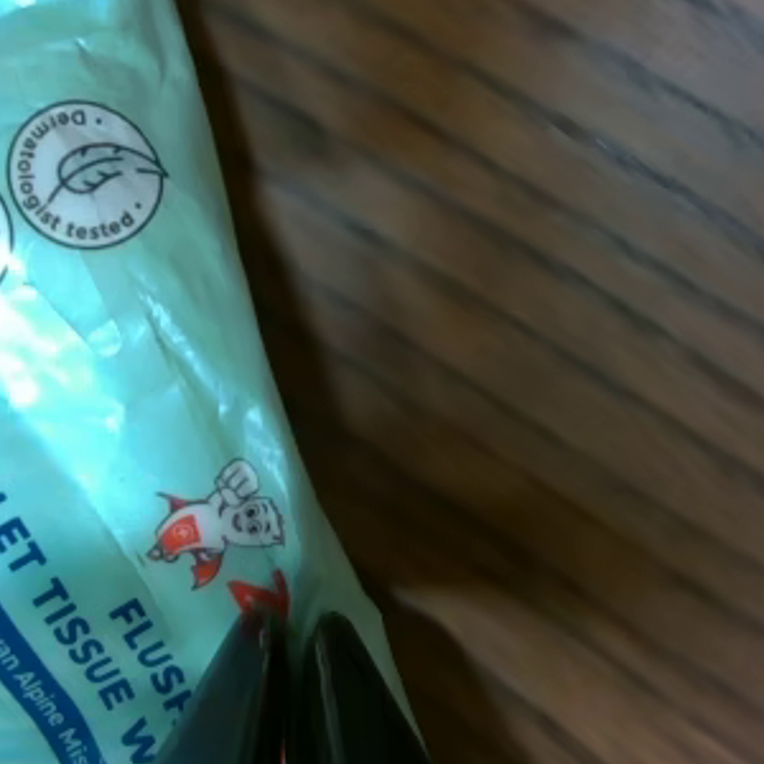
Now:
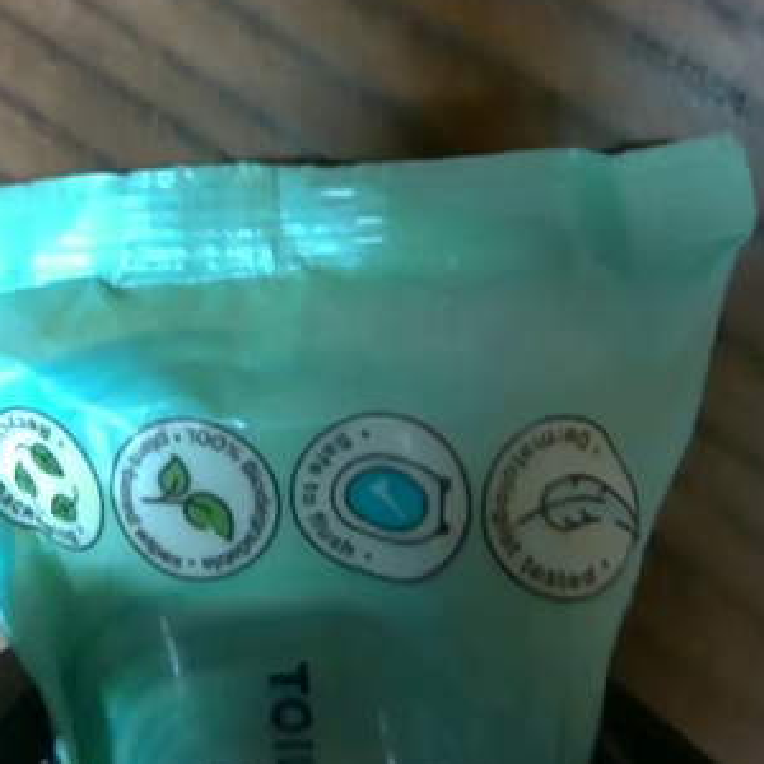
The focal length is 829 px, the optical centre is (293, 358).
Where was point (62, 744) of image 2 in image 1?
on the gripper
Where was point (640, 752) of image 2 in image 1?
on the gripper
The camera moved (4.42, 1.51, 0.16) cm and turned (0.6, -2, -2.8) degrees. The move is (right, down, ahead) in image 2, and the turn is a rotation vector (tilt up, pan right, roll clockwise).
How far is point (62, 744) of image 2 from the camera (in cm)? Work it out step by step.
Same point in image 1: it moves with the camera, so can't triangulate
Estimated depth ~ 7.6 cm
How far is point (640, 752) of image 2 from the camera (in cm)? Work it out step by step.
Same point in image 1: it moves with the camera, so can't triangulate
Estimated depth ~ 6.3 cm
